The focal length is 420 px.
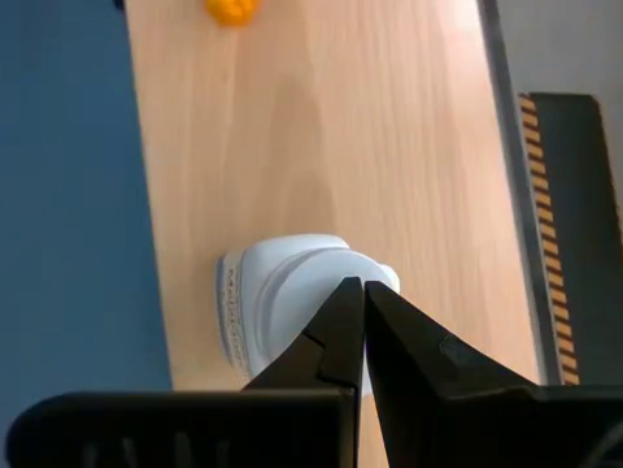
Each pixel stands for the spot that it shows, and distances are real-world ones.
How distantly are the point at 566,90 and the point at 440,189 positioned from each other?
77.16 inches

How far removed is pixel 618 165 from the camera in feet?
6.062

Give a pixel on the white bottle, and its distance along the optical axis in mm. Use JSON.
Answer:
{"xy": [287, 306], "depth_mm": 114}

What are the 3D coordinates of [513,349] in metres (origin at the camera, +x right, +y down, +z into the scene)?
(0.111, 0.063, 0.226)

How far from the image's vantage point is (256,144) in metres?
0.182

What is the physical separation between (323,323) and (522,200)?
1.731 m

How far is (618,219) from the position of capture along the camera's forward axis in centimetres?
180.4

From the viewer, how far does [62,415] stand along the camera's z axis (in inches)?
1.33

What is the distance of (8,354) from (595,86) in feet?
7.499

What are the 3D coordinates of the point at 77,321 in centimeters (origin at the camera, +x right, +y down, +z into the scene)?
(-15.3, 5.7, 28.2)

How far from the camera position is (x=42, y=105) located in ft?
0.934

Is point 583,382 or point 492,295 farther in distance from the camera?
point 583,382

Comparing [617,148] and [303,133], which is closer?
[303,133]

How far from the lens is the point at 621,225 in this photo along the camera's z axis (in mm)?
1810

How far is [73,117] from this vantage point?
0.291 m

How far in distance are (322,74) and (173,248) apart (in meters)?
0.104

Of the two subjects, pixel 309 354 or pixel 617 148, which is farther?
pixel 617 148

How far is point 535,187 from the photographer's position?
1.625m
